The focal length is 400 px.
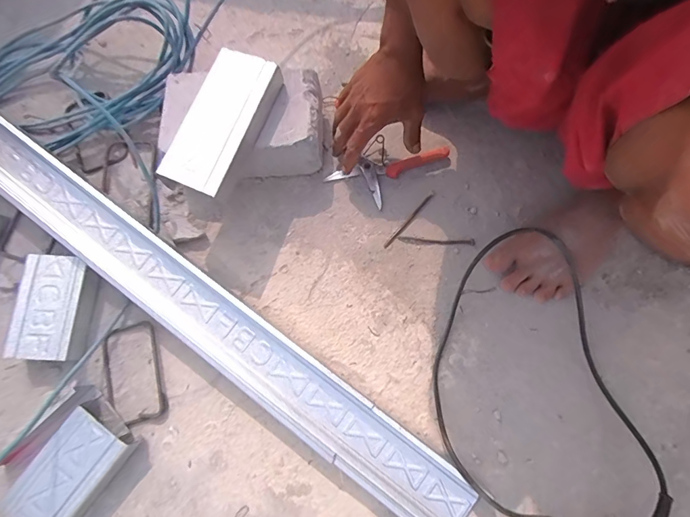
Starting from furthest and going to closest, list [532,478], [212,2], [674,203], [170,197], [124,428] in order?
[212,2], [170,197], [124,428], [532,478], [674,203]

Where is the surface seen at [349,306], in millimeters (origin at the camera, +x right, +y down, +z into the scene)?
(6, 61, 513)

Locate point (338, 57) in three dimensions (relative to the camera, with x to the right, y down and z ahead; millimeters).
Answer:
(-10, -306, 609)

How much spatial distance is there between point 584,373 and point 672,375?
0.10m

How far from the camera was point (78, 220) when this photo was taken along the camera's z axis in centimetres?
53.8

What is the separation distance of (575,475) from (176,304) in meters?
0.51

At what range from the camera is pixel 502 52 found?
0.27m

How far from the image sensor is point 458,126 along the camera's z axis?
22.29 inches

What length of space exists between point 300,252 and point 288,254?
0.056 ft

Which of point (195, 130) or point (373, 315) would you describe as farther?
point (373, 315)

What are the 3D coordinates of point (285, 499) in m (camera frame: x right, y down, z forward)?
(-0.068, 0.276, 0.460)

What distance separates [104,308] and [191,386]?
0.15 m

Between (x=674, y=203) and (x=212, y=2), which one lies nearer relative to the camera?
(x=674, y=203)

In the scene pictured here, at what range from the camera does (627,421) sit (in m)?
0.45

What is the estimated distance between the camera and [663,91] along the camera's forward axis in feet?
0.64

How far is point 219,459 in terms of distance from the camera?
47.7 cm

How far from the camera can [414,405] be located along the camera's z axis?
47.8 cm

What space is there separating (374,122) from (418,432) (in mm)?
368

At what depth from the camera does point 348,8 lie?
631 mm

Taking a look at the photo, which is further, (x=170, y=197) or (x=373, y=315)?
(x=170, y=197)

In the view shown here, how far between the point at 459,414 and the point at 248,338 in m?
0.27

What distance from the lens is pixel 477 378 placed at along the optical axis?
0.48 metres

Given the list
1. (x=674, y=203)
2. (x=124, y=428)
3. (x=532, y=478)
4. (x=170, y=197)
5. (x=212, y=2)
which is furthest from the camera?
(x=212, y=2)
